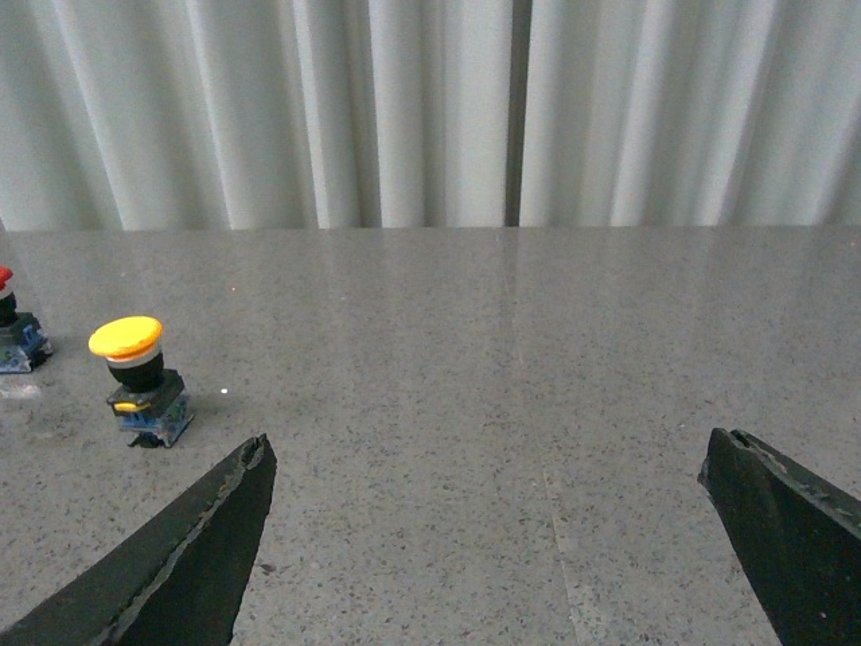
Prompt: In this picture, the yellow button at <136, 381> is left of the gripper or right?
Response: left

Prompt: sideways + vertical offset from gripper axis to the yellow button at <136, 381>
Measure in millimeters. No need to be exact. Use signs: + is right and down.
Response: -184, 116

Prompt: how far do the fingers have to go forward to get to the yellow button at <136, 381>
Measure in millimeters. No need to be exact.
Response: 182

